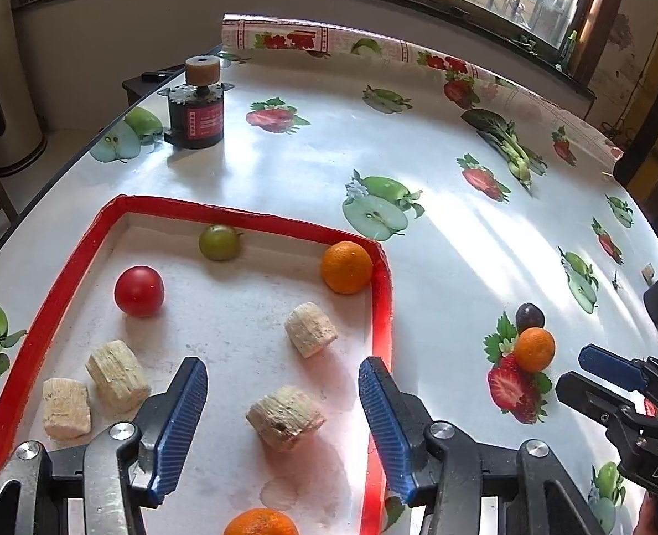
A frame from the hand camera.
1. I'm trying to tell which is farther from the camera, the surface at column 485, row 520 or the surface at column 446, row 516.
The surface at column 485, row 520
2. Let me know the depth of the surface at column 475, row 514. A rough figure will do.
50 millimetres
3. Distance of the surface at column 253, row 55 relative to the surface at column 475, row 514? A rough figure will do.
565 millimetres
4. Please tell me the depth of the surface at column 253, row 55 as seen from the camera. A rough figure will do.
446 millimetres
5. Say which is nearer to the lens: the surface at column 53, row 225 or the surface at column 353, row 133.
The surface at column 53, row 225
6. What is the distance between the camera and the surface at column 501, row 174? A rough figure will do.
422 millimetres
